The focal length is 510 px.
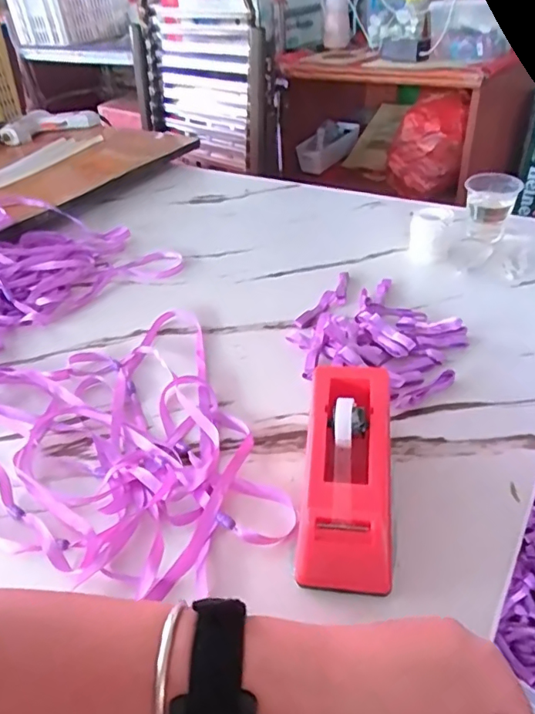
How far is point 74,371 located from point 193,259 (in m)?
0.258

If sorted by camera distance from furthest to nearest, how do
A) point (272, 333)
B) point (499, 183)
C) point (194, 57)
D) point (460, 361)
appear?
point (194, 57) > point (499, 183) > point (272, 333) > point (460, 361)

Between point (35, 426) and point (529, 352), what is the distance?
0.475m

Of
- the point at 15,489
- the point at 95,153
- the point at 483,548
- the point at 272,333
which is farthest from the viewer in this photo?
the point at 95,153

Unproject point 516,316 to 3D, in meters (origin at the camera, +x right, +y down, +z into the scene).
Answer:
(0.269, -0.044, 0.549)

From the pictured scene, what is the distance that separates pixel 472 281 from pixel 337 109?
1332 millimetres

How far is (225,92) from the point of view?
187.2cm

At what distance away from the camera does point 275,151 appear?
1.662 metres

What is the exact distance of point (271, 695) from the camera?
0.205 metres

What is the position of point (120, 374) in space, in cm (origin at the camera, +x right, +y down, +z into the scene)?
(-14.8, 1.7, 51.2)

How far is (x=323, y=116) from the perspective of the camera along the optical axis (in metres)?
1.710

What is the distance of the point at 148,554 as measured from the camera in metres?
0.350

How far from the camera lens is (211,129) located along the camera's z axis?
67.94 inches

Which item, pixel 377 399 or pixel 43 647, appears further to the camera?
pixel 377 399

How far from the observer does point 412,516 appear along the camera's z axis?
37.3cm

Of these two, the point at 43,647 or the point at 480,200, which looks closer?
the point at 43,647

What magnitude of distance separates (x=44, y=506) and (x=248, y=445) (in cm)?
16.8

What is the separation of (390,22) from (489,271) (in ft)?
4.053

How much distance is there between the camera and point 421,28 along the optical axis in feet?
4.715

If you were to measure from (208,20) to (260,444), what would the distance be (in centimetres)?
154.9

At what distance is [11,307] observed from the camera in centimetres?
62.0

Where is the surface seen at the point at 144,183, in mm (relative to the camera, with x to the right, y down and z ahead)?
(-226, -319, 938)

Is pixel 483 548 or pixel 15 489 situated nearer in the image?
pixel 483 548
